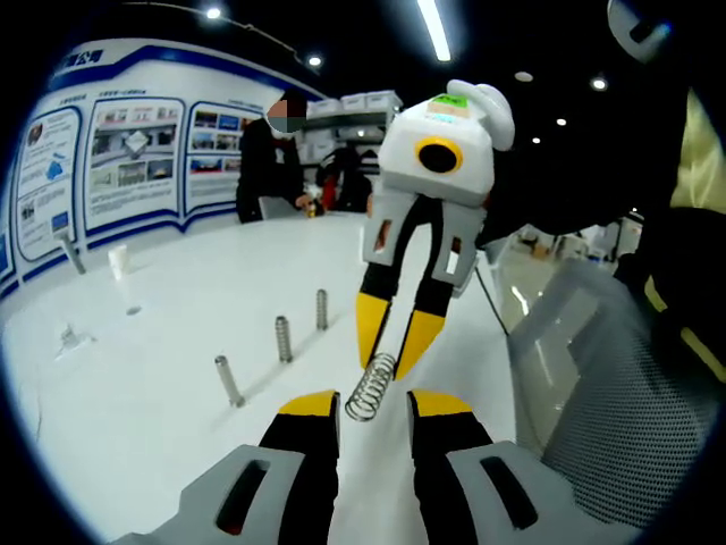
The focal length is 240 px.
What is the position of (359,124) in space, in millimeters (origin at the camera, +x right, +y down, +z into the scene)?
(-115, -1823, 2420)

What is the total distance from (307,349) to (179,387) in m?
0.169

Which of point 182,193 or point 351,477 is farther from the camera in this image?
point 182,193

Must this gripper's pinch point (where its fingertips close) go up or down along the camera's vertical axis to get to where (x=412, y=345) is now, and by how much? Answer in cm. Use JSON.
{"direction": "up", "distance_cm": 1.9}

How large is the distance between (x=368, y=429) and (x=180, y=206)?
2322 mm

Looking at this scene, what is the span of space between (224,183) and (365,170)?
1.469 metres

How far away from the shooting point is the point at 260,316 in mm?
343

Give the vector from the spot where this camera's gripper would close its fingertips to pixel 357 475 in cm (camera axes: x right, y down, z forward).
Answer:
(-1.2, 9.0, 2.3)

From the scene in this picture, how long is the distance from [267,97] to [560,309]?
3.109m

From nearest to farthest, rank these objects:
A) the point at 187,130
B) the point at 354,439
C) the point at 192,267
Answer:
1. the point at 354,439
2. the point at 192,267
3. the point at 187,130

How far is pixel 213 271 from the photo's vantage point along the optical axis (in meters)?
0.496

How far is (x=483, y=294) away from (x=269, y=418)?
46.1cm

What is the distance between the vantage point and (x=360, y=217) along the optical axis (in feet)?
5.101

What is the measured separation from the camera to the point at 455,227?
15.4 cm

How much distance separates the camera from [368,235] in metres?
0.160

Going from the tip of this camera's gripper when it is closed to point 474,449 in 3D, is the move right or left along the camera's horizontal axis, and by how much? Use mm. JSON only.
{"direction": "right", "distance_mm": 28}

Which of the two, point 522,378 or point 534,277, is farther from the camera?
point 534,277

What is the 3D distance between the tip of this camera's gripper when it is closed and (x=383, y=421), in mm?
105

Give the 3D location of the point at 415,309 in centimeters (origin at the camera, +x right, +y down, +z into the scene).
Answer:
(2.9, 1.8, 14.4)

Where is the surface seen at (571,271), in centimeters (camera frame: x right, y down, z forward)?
(27.9, -1.0, 24.6)

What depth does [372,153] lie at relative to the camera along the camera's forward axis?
2243mm

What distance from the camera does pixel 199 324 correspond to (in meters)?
0.297

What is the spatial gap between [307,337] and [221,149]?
95.43 inches

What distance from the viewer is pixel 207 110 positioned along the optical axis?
1431mm

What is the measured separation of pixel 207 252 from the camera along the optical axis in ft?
2.110

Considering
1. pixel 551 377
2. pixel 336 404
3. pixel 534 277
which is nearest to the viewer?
pixel 336 404

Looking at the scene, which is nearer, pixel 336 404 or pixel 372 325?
pixel 336 404
